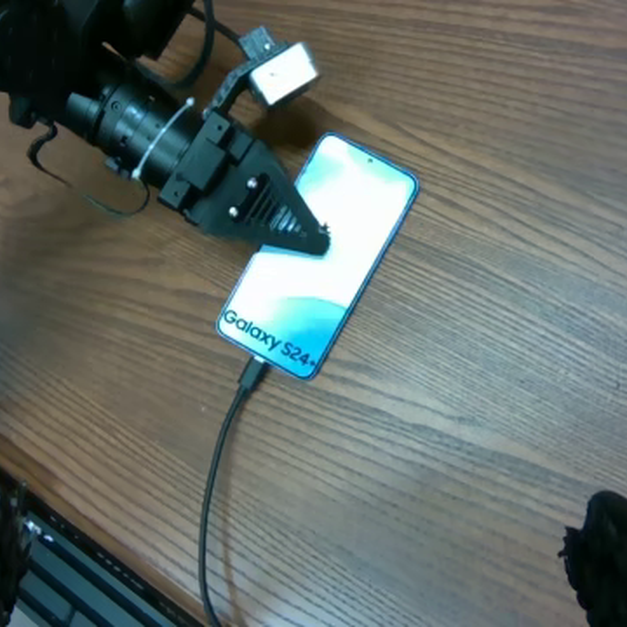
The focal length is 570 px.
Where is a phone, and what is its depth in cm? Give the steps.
Pixel: (298, 289)
Edges: (261, 356), (374, 156)
Size in pixels = √((374 − 261)² + (356 − 156)²) = 230 px
Physical size ≈ 16.1 cm
Distance = focal length × physical size ÷ size in pixels = 570 × 16.1 ÷ 230 = 39.9 cm
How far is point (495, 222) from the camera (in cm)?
37.6
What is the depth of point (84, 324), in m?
0.447
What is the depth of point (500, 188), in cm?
37.9
